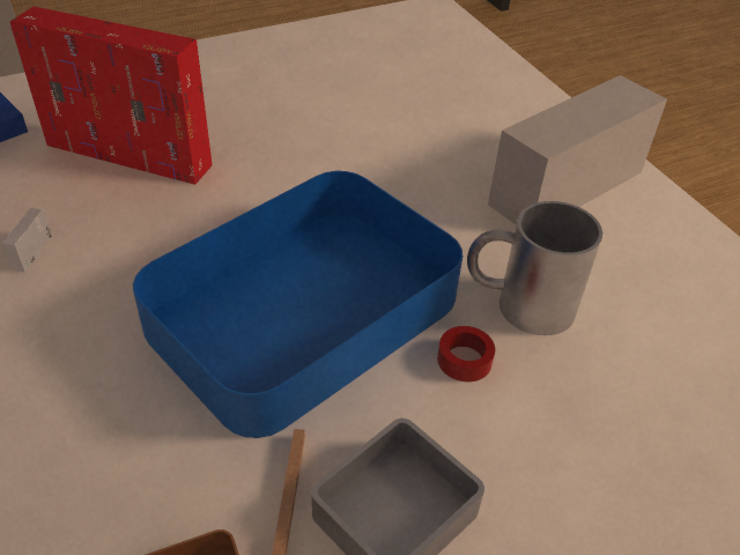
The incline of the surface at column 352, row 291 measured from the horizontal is 0°.
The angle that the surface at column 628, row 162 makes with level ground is 90°.
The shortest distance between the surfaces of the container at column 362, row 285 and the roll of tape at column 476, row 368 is 24 mm.
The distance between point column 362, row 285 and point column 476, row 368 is 148 mm.
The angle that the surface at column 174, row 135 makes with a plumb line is 0°.
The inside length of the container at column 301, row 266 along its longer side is 259 mm.
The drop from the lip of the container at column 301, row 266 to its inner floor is 55 mm.
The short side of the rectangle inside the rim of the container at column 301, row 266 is 181 mm.
